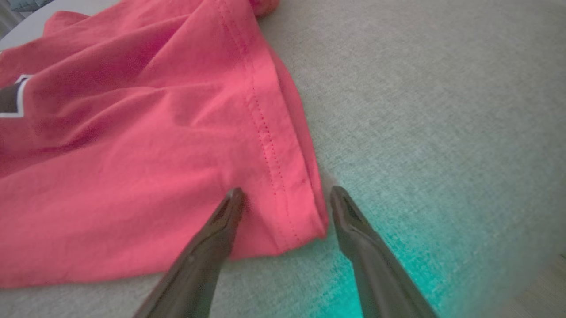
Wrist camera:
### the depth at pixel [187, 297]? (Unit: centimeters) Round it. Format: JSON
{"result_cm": 6}

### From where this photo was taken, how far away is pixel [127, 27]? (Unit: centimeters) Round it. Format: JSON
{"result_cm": 17}

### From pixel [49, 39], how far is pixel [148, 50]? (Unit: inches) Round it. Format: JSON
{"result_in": 4}

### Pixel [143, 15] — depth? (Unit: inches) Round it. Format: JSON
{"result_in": 7}

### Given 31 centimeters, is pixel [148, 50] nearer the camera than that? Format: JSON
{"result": true}

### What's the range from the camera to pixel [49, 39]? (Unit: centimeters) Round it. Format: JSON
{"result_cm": 16}

